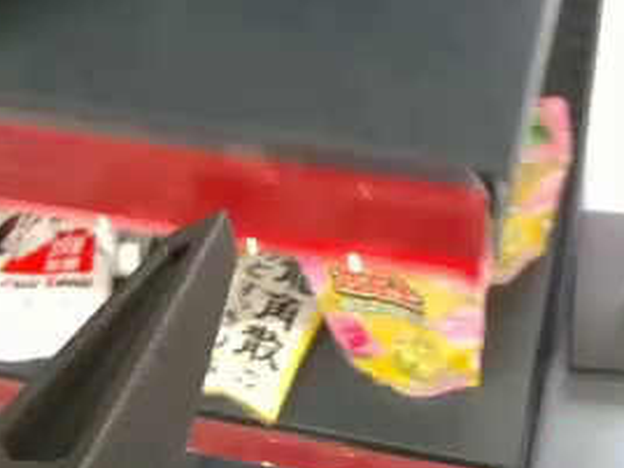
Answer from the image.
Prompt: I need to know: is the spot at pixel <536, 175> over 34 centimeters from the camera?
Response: yep

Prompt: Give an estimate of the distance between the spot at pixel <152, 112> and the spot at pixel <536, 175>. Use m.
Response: Close to 0.358 meters.

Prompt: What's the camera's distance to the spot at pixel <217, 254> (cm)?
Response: I'd say 12.3 centimeters.

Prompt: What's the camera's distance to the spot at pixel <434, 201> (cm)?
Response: Somewhere near 26.8 centimeters.

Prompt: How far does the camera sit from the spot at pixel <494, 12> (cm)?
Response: Somewhere near 30.6 centimeters.

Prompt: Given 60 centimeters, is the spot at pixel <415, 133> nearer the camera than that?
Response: yep

